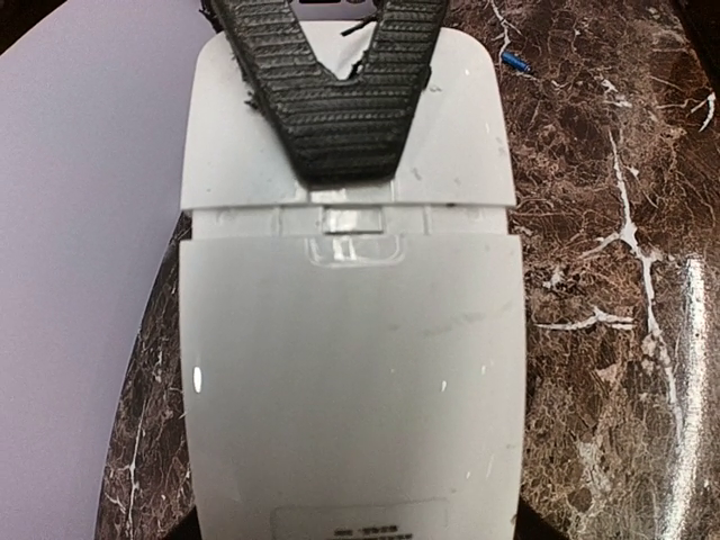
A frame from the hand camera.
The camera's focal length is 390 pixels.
From where the picture was taken, the point at (641, 219) is about 9.0 in away.
Seen from the camera, of the point at (19, 356) and the point at (491, 189) the further one is the point at (19, 356).
Weighing the point at (396, 194) against the point at (538, 131) for camera distance, the nearer is the point at (396, 194).
The real-world distance between the point at (628, 178) and the point at (396, 194) is approximately 11.4 in.
The distance separating the point at (538, 131) and the point at (63, 448) is roughly 28.7 in.
